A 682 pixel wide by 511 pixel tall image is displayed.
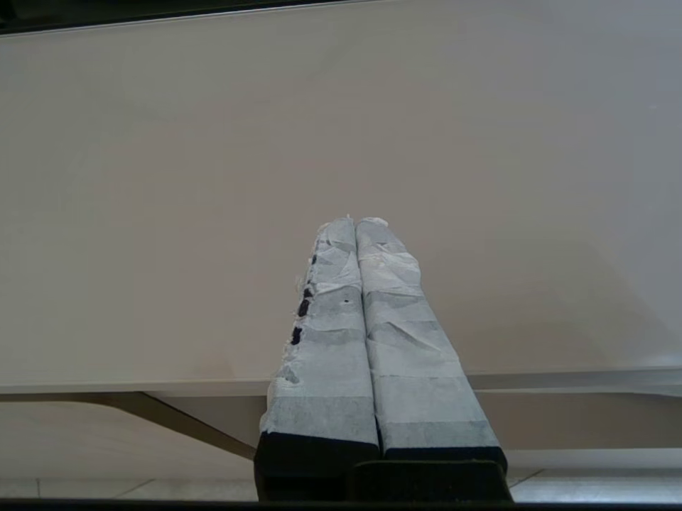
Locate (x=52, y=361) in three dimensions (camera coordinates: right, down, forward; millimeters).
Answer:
(-146, 54, 222)

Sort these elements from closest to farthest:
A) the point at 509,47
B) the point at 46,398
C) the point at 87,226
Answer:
the point at 46,398 < the point at 87,226 < the point at 509,47

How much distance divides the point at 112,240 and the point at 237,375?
113mm

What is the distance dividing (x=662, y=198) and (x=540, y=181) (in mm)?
61

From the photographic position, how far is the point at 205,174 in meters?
0.28

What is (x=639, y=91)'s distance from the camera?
0.29 metres

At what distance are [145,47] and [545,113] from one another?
0.28 m

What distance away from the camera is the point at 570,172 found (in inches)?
10.34

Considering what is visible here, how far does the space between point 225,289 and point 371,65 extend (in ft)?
0.60

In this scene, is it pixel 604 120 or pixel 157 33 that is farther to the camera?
pixel 157 33

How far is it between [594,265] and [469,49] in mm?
170

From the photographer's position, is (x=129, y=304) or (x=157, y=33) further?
(x=157, y=33)

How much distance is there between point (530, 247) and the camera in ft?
0.79

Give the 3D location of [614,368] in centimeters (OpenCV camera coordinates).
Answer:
(12.1, 5.0, 20.8)

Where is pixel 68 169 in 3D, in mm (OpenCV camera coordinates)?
(-174, -55, 284)

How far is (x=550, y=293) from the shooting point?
22.9 cm

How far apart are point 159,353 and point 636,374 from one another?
22.0 centimetres

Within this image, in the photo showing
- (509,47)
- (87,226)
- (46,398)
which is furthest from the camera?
(509,47)

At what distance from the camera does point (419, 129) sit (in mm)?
284

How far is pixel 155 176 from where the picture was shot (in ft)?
0.91

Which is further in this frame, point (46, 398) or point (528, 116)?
point (528, 116)

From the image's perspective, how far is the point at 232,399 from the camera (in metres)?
0.22

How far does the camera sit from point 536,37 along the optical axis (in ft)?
1.04
